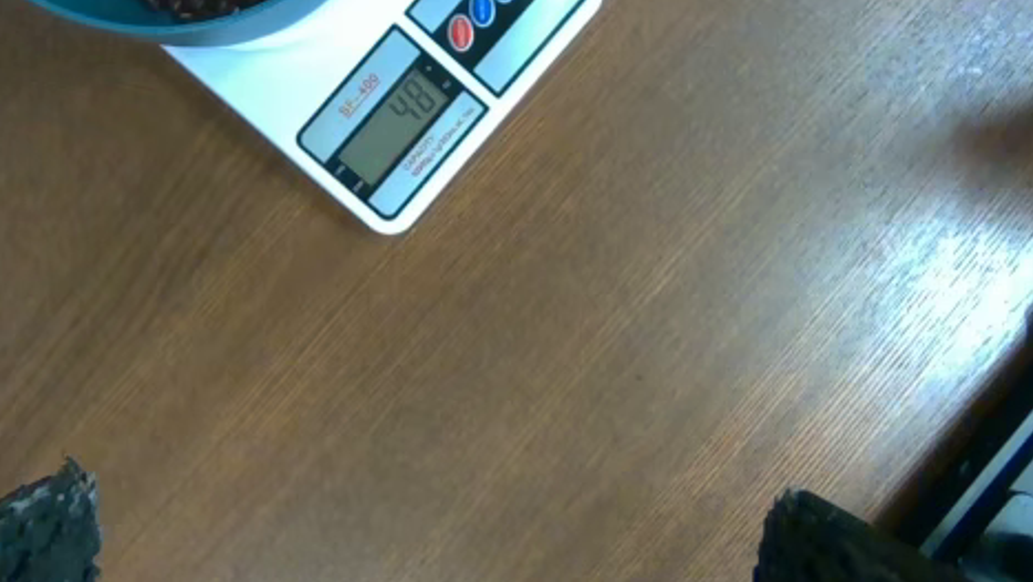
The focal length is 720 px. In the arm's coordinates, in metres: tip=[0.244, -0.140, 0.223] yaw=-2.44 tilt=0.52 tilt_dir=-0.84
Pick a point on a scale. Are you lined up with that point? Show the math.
Scale: at (383, 87)
Spot straight below the gripper: (448, 378)
Error right in the image ≈ -0.028 m
Error up in the image ≈ 0.127 m
Image right, in the arm's axes = (cos(yaw), sin(yaw)) = (cos(-2.44), sin(-2.44)) = (-0.764, -0.645)
Image up, in the arm's axes = (-sin(yaw), cos(yaw)) = (0.645, -0.764)
Move = error right × image right + error up × image up = -0.028 × (-0.764, -0.645) + 0.127 × (0.645, -0.764) = (0.103, -0.079) m
Goal = tip + move = (0.244, -0.140) + (0.103, -0.079) = (0.347, -0.219) m
Distance to move = √(0.103² + (-0.079)²) = 0.130 m
Lined up (within 0.02 m)? 0.130 ≥ 0.02, so no
